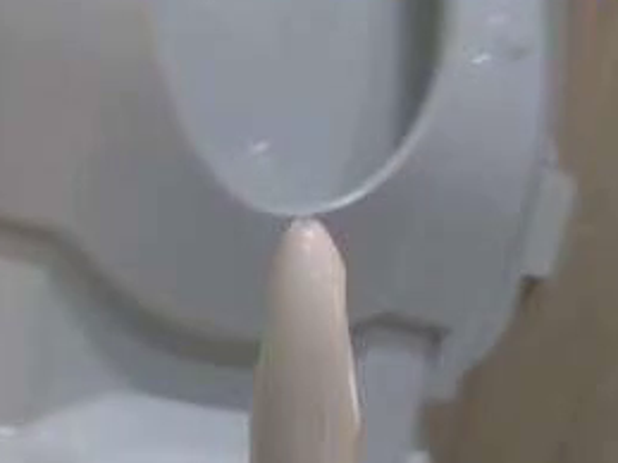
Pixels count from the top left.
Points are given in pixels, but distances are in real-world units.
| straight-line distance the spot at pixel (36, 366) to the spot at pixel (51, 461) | 1.6 inches |
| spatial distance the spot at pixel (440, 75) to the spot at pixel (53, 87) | 9.0 inches |
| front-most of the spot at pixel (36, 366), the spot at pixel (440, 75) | the spot at pixel (36, 366) |
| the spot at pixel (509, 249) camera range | 20.5 inches |
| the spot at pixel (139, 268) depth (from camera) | 16.9 inches |
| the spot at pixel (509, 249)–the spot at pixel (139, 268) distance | 9.6 inches |
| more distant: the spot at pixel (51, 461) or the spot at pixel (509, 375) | the spot at pixel (509, 375) |
